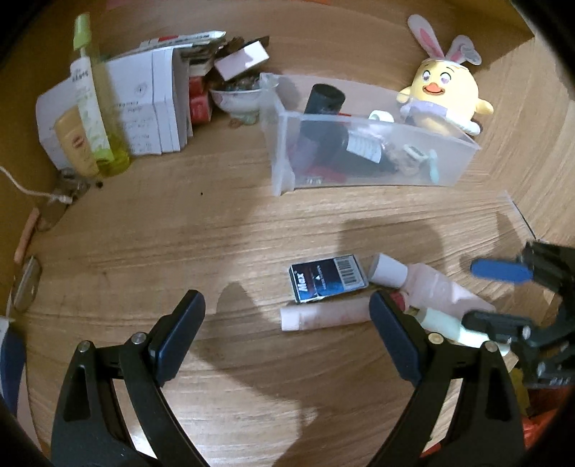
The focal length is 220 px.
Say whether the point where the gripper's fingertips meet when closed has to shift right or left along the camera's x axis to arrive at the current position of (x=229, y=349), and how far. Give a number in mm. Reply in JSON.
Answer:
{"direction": "left", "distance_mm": 34}

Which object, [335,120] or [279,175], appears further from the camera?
[279,175]

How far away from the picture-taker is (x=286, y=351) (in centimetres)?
11.6

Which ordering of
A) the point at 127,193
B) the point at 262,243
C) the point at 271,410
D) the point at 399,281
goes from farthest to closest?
the point at 127,193 > the point at 262,243 > the point at 399,281 > the point at 271,410

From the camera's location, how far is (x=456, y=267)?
0.16 meters

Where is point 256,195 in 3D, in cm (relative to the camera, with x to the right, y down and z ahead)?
(-2.8, -3.4, 19.7)

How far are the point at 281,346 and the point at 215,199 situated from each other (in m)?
0.14

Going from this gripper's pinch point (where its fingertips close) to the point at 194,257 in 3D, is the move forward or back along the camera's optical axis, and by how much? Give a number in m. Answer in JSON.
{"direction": "forward", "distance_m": 0.022}

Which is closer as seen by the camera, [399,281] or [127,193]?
[399,281]

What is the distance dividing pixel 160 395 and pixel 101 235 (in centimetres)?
18.5

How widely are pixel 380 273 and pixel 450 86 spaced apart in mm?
390

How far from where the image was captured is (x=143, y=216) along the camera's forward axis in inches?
6.79

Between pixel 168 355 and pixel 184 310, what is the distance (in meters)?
0.03

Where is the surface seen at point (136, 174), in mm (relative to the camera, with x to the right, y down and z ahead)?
(-178, -69, 210)

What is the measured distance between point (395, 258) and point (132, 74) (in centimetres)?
31.8

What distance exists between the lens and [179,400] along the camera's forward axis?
8.9 centimetres

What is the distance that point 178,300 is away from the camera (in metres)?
0.13

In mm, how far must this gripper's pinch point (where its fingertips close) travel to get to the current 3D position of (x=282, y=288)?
12

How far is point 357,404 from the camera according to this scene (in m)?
0.10

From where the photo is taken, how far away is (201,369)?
104 millimetres

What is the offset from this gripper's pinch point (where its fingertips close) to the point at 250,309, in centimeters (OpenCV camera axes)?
(-2.3, 1.3, 0.1)

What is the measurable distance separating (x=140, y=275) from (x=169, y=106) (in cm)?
17.8

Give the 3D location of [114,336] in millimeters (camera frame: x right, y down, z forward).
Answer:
(-119, 71, 105)

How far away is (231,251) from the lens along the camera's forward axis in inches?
6.21

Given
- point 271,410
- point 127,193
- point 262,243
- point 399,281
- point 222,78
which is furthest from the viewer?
point 222,78

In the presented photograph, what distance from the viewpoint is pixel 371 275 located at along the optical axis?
139 millimetres

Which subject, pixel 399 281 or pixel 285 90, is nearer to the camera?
pixel 399 281
